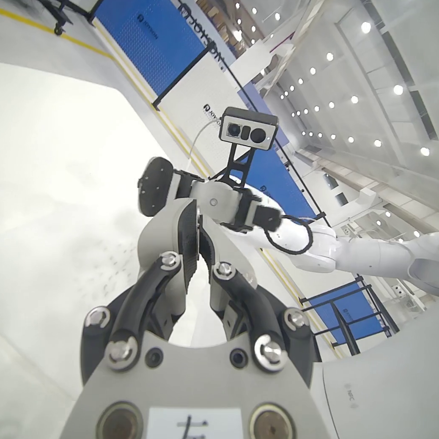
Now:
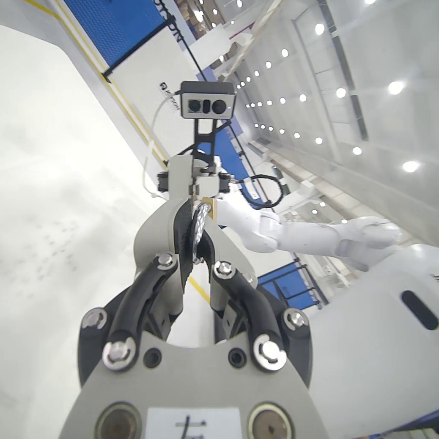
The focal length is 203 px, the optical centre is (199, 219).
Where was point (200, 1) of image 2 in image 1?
[238, 21]
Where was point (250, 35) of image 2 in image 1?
[291, 45]
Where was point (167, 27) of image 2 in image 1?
[208, 52]
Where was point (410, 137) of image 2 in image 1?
out of view
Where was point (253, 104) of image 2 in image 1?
[299, 112]
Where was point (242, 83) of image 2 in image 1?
[285, 93]
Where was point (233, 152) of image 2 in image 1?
[279, 164]
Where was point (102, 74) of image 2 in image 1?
[152, 104]
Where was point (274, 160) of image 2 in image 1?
[326, 168]
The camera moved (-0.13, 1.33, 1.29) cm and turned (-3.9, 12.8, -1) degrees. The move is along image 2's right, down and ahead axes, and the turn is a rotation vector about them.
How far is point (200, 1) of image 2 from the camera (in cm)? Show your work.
In image 1: (238, 21)
Lens distortion: too large to triangulate
Depth ≈ 677.5 cm
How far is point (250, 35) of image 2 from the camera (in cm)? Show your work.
In image 1: (291, 45)
Lens distortion: too large to triangulate
Depth ≈ 747.3 cm
